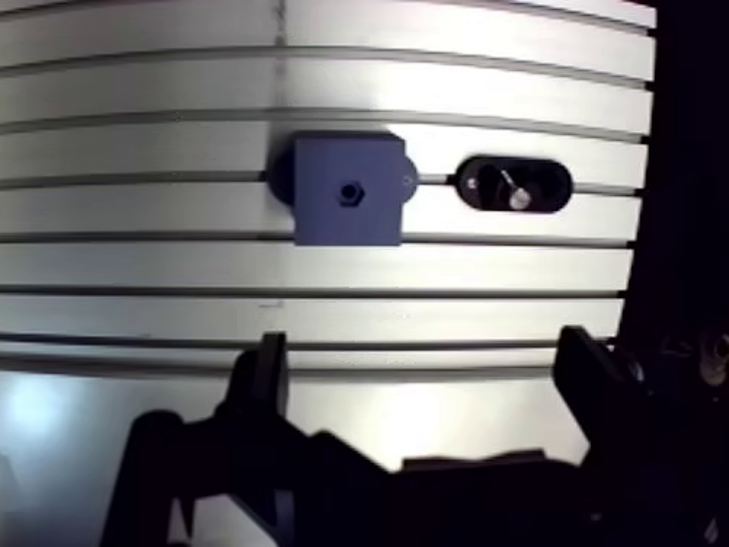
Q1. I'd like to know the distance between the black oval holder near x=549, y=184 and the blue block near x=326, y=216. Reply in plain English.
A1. Going straight from the black oval holder near x=549, y=184 to the blue block near x=326, y=216 covers 183 millimetres.

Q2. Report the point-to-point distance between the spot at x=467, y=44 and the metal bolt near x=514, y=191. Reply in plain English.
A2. Going straight from the spot at x=467, y=44 to the metal bolt near x=514, y=191 covers 124 millimetres.

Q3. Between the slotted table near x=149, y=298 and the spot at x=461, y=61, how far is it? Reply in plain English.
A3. The real-world distance between the spot at x=461, y=61 and the slotted table near x=149, y=298 is approximately 331 millimetres.

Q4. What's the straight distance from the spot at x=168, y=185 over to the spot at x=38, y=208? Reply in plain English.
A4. The 3D distance between the spot at x=168, y=185 and the spot at x=38, y=208 comes to 124 millimetres.

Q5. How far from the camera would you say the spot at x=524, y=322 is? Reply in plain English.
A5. From the lens, the spot at x=524, y=322 is about 501 millimetres away.

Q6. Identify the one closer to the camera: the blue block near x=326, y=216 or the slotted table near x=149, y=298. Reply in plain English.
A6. Of the blue block near x=326, y=216 and the slotted table near x=149, y=298, nearest the camera position is the blue block.

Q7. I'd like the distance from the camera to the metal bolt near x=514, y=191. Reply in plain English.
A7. Along the camera's viewing axis, the metal bolt near x=514, y=191 is 412 millimetres out.

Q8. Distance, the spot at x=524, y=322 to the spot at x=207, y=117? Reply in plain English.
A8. The real-world distance between the spot at x=524, y=322 and the spot at x=207, y=117 is approximately 331 millimetres.

